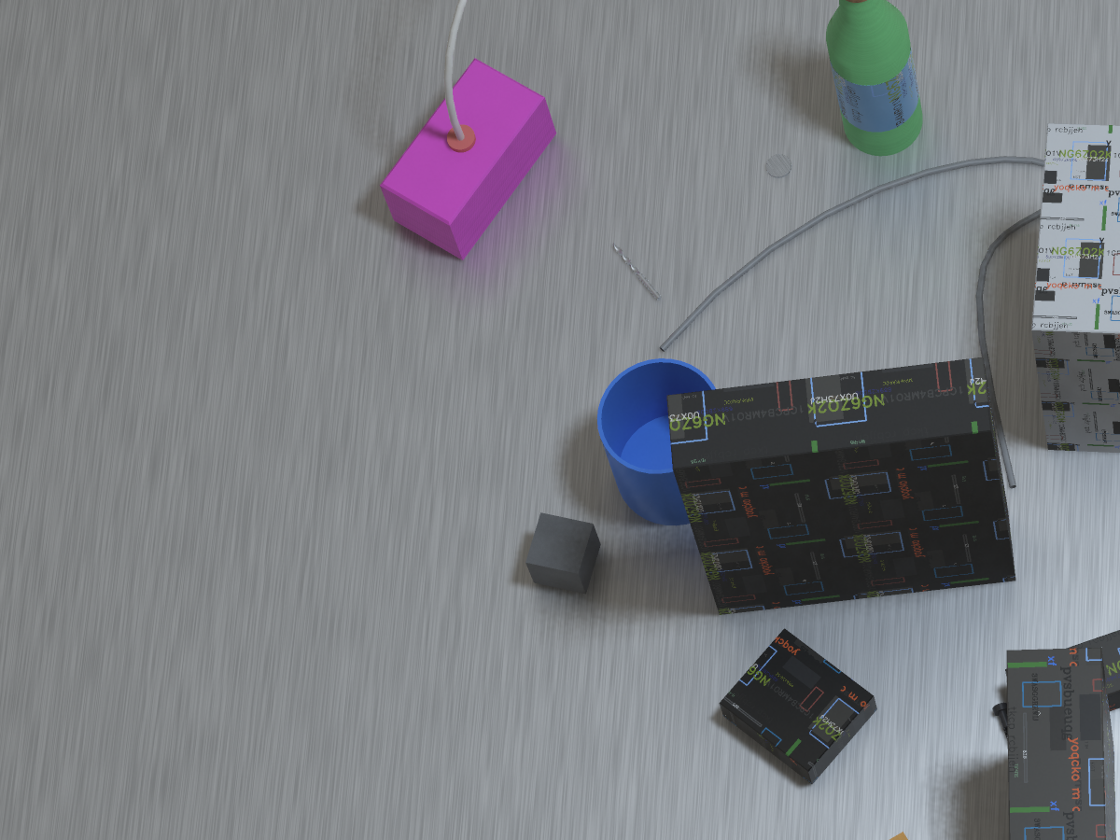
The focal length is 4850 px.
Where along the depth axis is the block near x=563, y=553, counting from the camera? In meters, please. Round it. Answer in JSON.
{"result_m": 3.5}
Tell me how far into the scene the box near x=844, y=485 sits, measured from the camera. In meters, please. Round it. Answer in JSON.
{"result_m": 3.3}
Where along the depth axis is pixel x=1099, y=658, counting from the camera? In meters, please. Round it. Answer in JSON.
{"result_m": 3.2}
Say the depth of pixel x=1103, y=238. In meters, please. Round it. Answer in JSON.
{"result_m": 3.3}
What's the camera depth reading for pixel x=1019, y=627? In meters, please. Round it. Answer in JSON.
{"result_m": 3.5}
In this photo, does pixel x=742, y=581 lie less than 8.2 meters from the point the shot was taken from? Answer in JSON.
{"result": true}
